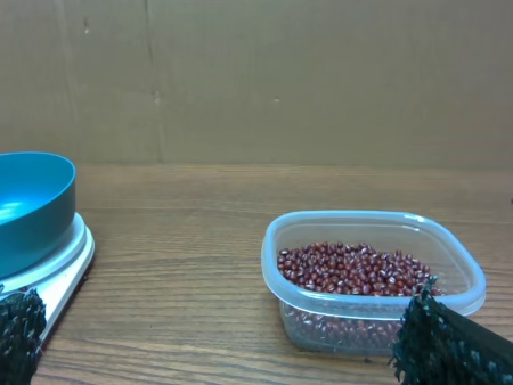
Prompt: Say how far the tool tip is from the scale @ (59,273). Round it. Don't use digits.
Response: Thirty centimetres.

